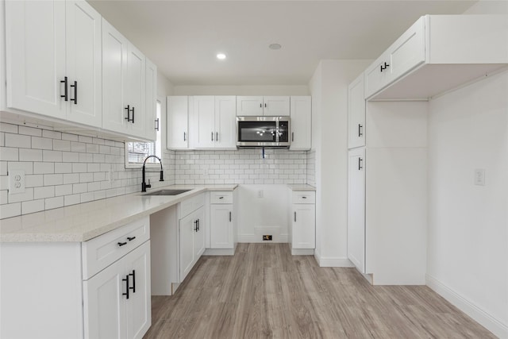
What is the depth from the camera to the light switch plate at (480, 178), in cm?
196.0
